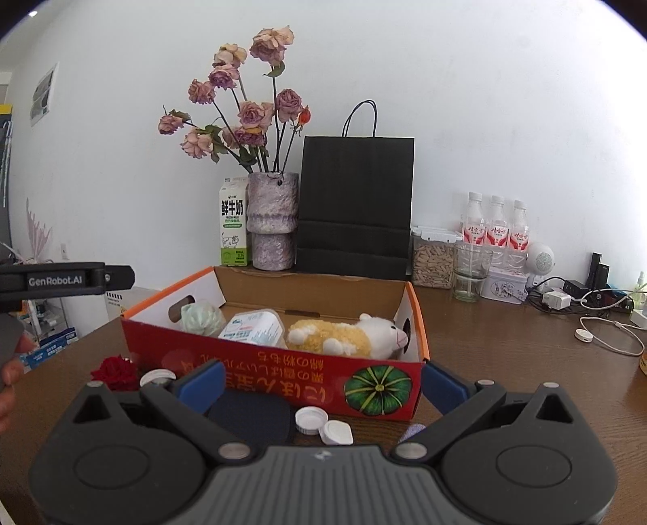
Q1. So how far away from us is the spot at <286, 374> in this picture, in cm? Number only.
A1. 26.1

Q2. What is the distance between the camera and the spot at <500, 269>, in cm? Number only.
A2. 59.3

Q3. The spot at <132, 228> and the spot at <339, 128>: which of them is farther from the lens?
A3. spot at <132, 228>

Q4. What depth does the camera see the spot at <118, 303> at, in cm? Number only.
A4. 110.0

